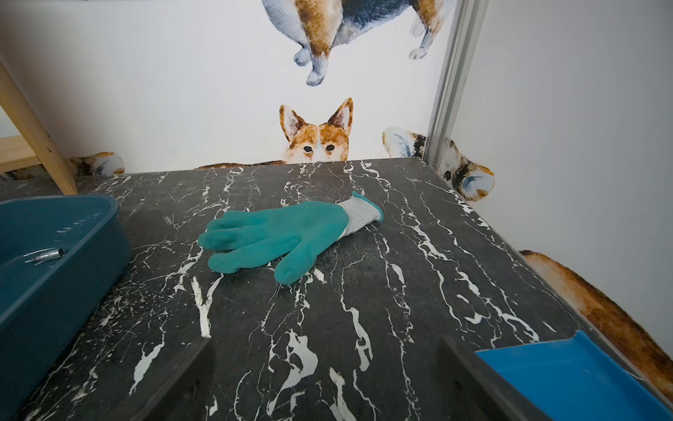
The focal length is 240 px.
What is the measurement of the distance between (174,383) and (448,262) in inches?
10.86

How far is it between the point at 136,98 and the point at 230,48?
0.20 metres

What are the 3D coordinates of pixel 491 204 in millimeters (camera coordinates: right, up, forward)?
(273, 13, 388)

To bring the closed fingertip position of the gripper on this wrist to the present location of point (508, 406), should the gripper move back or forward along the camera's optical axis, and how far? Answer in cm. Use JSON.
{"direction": "back", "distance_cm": 3.7}

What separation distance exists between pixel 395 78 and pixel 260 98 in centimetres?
26.2

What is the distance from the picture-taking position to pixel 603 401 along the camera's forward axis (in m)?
0.17

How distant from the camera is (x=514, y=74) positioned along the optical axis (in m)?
0.33

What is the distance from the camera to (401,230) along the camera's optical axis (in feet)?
1.04

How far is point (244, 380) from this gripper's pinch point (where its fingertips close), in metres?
0.13

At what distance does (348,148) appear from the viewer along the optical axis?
514 millimetres

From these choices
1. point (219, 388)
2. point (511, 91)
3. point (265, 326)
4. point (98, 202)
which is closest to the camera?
point (219, 388)

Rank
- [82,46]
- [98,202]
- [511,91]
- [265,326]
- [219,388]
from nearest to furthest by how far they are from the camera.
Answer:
1. [219,388]
2. [265,326]
3. [98,202]
4. [511,91]
5. [82,46]

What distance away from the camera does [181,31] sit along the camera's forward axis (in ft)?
1.26

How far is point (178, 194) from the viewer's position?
1.301 feet

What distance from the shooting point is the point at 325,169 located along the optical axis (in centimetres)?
46.3

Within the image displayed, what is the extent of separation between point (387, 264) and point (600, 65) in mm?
285

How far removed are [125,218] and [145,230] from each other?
56 millimetres

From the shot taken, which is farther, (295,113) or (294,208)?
(295,113)

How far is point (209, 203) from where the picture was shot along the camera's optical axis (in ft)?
1.22

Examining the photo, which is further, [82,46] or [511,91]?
[82,46]

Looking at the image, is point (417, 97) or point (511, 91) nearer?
point (511, 91)

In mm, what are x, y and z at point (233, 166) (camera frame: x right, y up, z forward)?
(-201, 95, 511)

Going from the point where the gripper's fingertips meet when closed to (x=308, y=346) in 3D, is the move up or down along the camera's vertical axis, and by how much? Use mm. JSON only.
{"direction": "down", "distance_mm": 56}

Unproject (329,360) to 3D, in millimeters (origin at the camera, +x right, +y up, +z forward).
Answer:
(2, -112, 193)

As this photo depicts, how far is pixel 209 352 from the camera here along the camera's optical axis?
8.7cm

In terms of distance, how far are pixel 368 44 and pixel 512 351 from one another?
1.495ft

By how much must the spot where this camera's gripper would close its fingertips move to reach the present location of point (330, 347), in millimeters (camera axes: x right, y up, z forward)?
(3, -56, 106)
